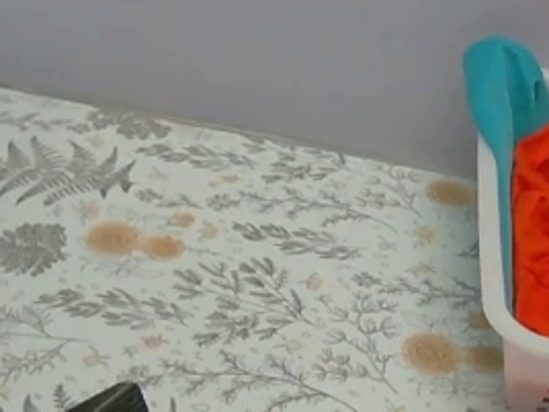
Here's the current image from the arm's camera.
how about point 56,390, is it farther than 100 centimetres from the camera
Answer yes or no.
No.

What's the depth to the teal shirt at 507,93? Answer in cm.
Approx. 63.1 centimetres.

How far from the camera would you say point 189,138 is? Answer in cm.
Approx. 76.6 centimetres.

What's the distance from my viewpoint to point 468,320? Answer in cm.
Approx. 58.4 centimetres.

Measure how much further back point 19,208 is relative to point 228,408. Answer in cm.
Approx. 15.9 centimetres.

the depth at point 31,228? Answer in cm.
Approx. 65.1 centimetres.

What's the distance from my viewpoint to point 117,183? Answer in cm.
Approx. 70.4 centimetres.

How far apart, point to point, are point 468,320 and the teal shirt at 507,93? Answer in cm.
Approx. 18.4 centimetres.

